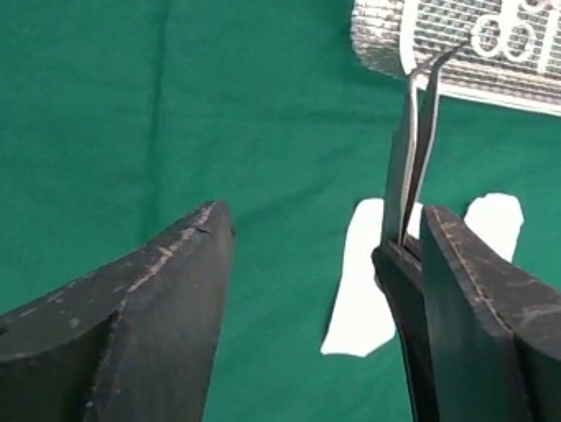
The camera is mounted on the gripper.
The distance between the lens and the spot at pixel x=479, y=317 is 8.2 centimetres.
From the lens, the spot at pixel x=374, y=109 is about 40.1 centimetres away.
In camera coordinates, the spot at pixel x=245, y=147 has a depth of 37.6 centimetres.
The camera is separated from the spot at pixel x=527, y=211 by 48.2 centimetres.
The distance between the camera and the spot at pixel x=173, y=407 comes out to 8.4 centimetres.
Looking through the camera, the spot at pixel x=471, y=290 is about 9.1 centimetres away.
The spot at pixel x=507, y=290 has a depth from the camera of 9.1 centimetres.
